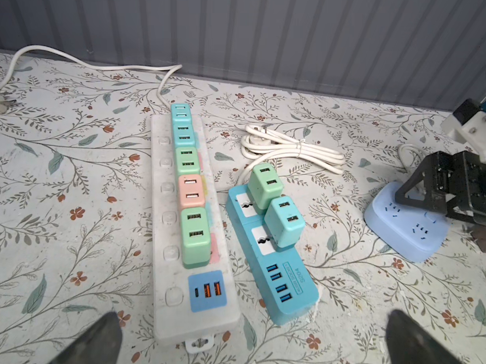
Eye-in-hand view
(1) Should a gripper that must stay clear of the long frosted-white power strip at <185, 326> avoid moving left from the shorter teal power strip at <285, 283>, as seen by the camera?
[1] no [2] yes
Solution: [2] yes
(2) Which side of the plug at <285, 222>, left or right in the image, would need padding to protect it from a sideways knock against the socket block at <195, 229>?
[1] left [2] right
Solution: [1] left
(3) If the socket block at <195, 229> and the shorter teal power strip at <285, 283> swapped places, on which side of the shorter teal power strip at <285, 283> would the socket block at <195, 229> then be in the image, right or left?
[1] left [2] right
Solution: [2] right
(4) A speaker who always confuses left and right asks for 'the left one' of the plug and the long frosted-white power strip at <185, 326> in this picture. Which do they actually want, the plug or the long frosted-white power strip at <185, 326>?
[1] the plug [2] the long frosted-white power strip
Solution: [1] the plug
